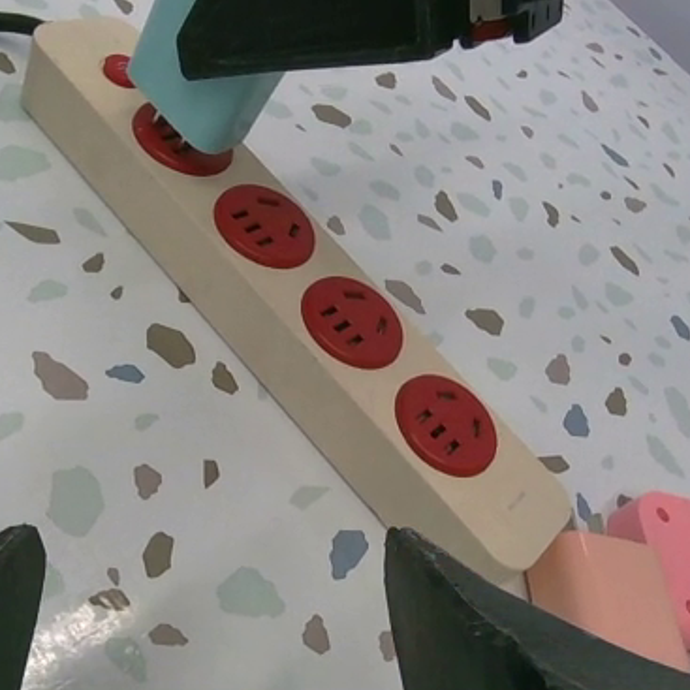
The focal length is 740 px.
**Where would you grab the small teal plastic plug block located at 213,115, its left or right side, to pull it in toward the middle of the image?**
Right.

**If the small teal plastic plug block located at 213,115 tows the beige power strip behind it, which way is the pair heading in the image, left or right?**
Left.

